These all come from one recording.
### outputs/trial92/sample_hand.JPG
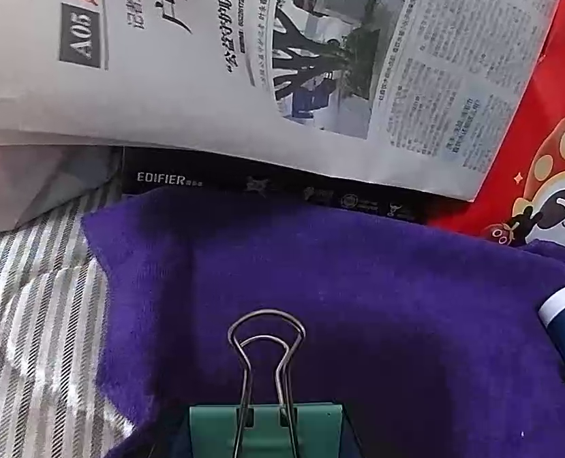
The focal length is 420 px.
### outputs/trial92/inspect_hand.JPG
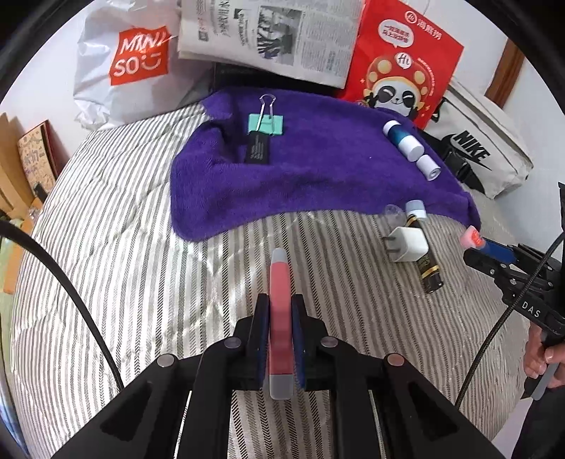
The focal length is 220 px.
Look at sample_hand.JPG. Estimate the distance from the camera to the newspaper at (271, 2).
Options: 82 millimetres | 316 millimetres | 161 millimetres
161 millimetres

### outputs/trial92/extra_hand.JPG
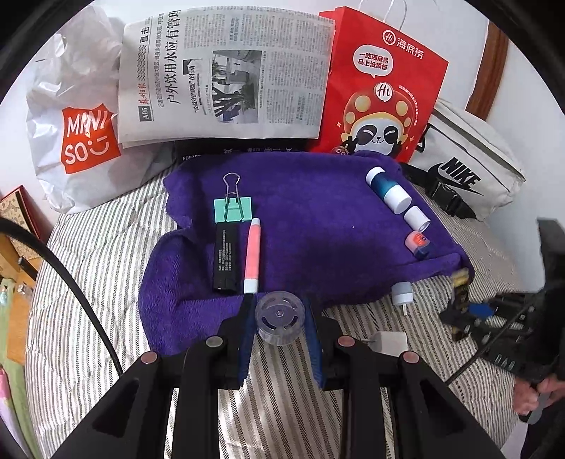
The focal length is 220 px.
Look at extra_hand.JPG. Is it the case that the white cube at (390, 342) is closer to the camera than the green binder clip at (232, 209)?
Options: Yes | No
Yes

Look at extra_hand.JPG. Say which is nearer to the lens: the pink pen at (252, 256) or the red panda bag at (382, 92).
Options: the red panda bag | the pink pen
the pink pen

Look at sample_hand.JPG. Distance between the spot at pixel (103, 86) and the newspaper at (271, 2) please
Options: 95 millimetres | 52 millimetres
95 millimetres

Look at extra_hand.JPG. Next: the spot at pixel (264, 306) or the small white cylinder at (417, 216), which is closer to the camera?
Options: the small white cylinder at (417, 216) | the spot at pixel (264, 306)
the spot at pixel (264, 306)

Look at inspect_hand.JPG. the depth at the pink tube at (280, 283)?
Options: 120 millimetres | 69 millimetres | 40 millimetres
120 millimetres

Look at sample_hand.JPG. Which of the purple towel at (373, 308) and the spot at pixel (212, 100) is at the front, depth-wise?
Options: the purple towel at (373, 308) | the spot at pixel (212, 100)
the spot at pixel (212, 100)

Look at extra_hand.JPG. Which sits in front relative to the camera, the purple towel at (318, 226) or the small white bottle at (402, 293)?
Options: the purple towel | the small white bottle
the small white bottle

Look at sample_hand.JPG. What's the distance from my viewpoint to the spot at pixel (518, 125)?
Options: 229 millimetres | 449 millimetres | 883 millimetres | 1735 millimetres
229 millimetres

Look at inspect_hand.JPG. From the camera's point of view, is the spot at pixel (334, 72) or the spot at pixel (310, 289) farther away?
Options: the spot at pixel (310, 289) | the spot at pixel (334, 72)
the spot at pixel (334, 72)

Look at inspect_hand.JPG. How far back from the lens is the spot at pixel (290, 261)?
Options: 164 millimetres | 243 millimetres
164 millimetres

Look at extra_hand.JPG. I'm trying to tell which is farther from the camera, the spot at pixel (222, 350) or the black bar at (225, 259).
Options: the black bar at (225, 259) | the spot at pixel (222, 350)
the black bar at (225, 259)

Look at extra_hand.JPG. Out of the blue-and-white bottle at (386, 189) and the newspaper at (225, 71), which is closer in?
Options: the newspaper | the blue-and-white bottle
the newspaper

